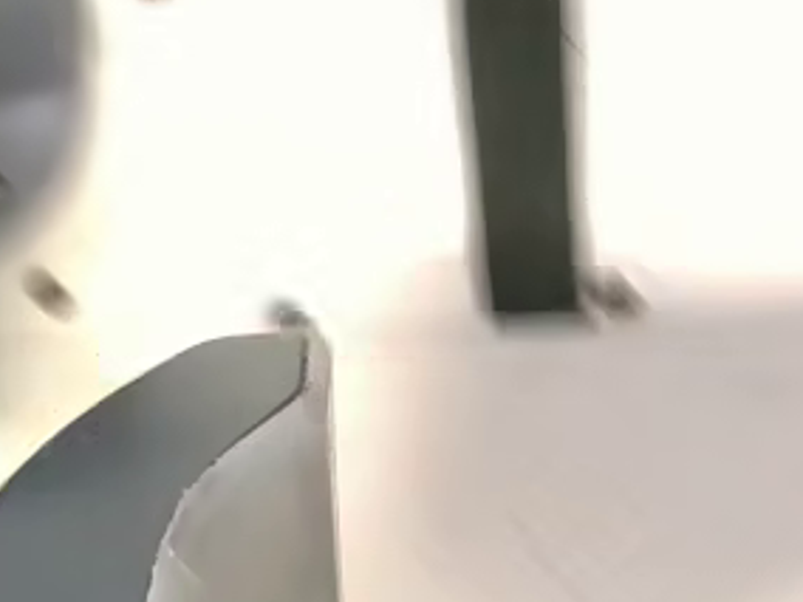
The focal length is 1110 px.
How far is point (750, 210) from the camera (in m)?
0.195
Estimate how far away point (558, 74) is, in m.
0.188
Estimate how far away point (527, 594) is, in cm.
25.6
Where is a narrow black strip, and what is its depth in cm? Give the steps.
Position in the image: (510, 49)
Opposite edges: (463, 44), (565, 36)
Apparent span = √((565 − 463)² + (44 − 36)²) = 102 px
True span ≈ 1.7 cm
Distance from the camera = focal length × true span / apparent span = 1110 × 1.7 / 102 = 18.5 cm
